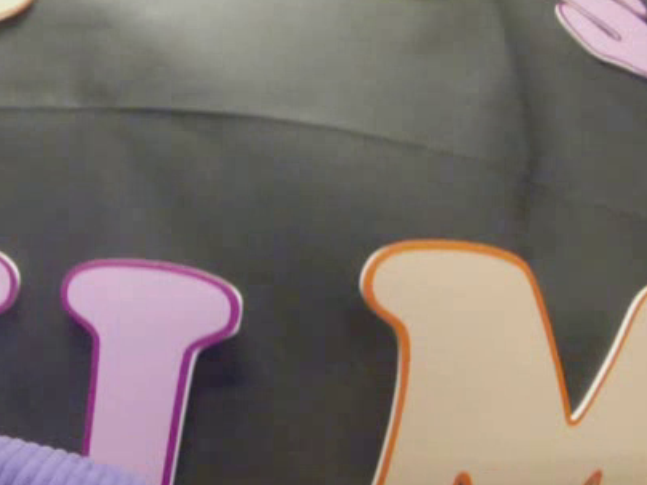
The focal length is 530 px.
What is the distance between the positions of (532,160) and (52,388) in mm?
412

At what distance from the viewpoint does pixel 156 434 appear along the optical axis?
292 millimetres

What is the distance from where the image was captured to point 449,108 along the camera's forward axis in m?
0.394

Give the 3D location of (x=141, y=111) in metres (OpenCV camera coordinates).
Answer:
(-0.130, -0.116, 0.358)

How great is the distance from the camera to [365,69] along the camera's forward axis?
39.9 cm

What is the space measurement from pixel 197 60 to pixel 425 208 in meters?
0.219

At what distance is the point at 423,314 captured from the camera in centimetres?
31.3

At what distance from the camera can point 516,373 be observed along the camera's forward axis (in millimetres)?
318

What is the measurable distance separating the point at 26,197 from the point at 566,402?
1.410 ft

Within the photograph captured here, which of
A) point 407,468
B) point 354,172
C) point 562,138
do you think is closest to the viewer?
point 407,468

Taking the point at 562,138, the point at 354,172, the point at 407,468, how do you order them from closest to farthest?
the point at 407,468
the point at 354,172
the point at 562,138

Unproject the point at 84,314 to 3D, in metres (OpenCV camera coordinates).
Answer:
(-0.156, 0.052, 0.305)

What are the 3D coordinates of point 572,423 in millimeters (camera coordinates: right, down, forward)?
(193, 136, 325)

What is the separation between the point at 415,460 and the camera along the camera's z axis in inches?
11.89

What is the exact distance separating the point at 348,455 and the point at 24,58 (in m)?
0.448

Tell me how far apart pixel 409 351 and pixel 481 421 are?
3.01 inches

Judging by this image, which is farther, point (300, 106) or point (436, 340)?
point (300, 106)

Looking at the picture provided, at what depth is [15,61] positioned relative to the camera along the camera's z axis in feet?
1.220

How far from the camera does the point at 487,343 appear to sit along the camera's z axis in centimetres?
31.6

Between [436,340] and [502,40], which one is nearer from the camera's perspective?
[436,340]

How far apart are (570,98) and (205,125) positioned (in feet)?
1.156

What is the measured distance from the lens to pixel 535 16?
488mm
